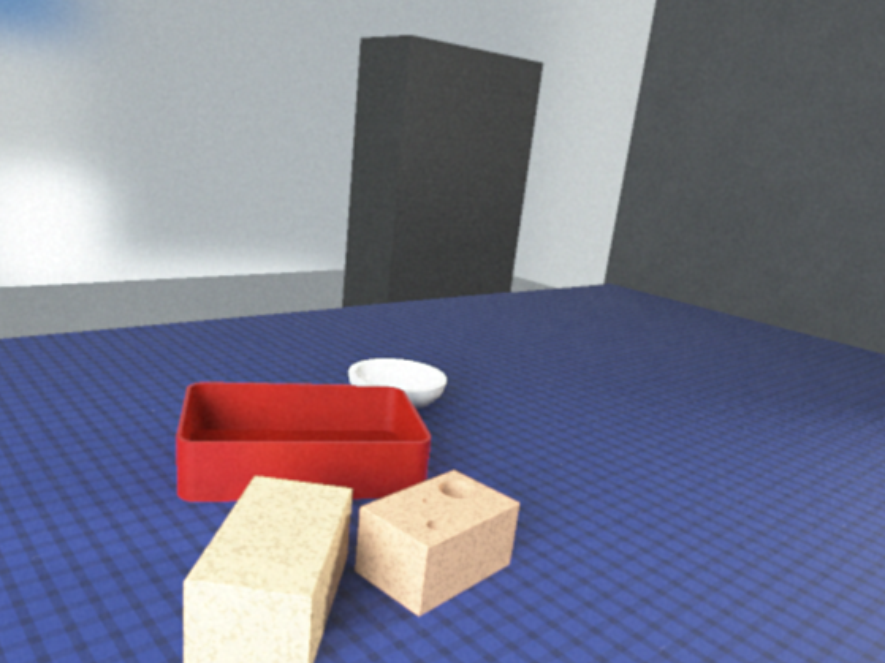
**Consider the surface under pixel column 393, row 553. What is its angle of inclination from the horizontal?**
Approximately 90 deg.

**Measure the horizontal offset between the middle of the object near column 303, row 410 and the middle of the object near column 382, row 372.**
Approximately 13.9 cm.

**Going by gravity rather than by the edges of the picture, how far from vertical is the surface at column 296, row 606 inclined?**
Approximately 1 deg.

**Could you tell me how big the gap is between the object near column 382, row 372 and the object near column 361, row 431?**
Approximately 1.7 cm.

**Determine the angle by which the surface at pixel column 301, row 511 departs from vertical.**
Approximately 90 deg.

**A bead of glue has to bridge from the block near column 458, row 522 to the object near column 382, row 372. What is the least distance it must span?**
Approximately 15.6 cm.

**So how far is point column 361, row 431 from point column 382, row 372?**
Approximately 9.9 cm.

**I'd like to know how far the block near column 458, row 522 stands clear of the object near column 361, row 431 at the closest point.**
Approximately 3.9 cm.

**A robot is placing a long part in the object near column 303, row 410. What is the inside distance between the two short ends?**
Approximately 15.3 cm.

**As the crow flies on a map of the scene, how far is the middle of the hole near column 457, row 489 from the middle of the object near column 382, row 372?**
Approximately 22.1 cm.

